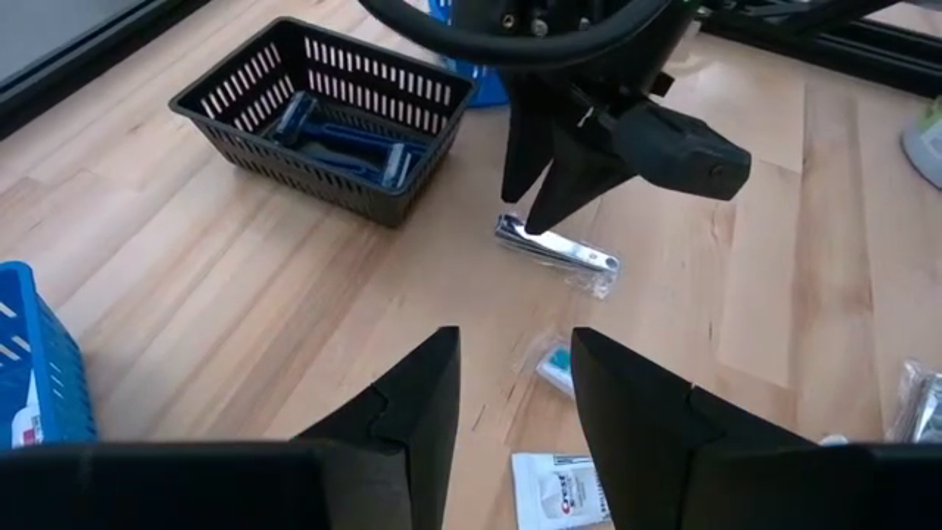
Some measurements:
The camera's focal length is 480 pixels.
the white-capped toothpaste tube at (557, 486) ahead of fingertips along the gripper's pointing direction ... 76 mm.
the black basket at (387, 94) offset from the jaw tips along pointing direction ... 264 mm.
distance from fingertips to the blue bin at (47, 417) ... 182 mm.
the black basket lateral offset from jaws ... 73 mm left.
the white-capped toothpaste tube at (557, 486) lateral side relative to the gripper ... Right.
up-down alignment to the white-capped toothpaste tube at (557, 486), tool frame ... 114 mm down.
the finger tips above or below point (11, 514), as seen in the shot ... Above.
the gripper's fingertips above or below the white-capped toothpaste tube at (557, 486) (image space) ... Above.
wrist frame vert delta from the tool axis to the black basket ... 56 mm up.
